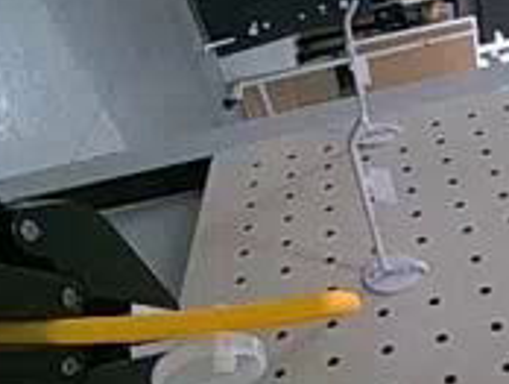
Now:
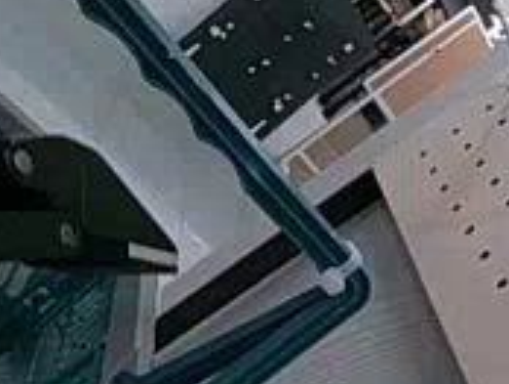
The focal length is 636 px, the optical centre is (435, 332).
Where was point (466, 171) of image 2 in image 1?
[275, 198]
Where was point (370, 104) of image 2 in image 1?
[344, 66]
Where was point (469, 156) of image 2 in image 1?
[285, 185]
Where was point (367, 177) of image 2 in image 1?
[206, 163]
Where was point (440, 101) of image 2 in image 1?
[312, 118]
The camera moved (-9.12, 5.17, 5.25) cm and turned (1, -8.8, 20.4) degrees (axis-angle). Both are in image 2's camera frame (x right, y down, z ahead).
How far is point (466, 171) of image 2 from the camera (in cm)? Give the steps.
Same point in image 1: (275, 198)
Lens distortion: small
Corrected for the turn = (275, 198) rotated by (-1, 8.8, -20.4) degrees = (341, 258)
Disparity in x = 341 − 466 = -125 px
Pixels from centre = 341 − 435 = -94 px
Depth = (focal length × move right − pixels from centre × move ahead) ÷ disparity = (636 × (-9.12) − (-94) × 5.25) ÷ (-125) = (-5800.32 − (-493.5)) ÷ (-125) = -5306.82 ÷ (-125) = 42.5 cm
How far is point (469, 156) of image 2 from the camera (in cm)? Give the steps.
Same point in image 1: (285, 185)
Lens distortion: small
Corrected for the turn = (285, 185) rotated by (-1, 8.8, -20.4) degrees = (345, 243)
Disparity in x = 345 − 469 = -124 px
Pixels from centre = 345 − 435 = -90 px
Depth = (focal length × move right − pixels from centre × move ahead) ÷ disparity = (636 × (-9.12) − (-90) × 5.25) ÷ (-124) = (-5800.32 − (-472.5)) ÷ (-124) = -5327.82 ÷ (-124) = 43.0 cm
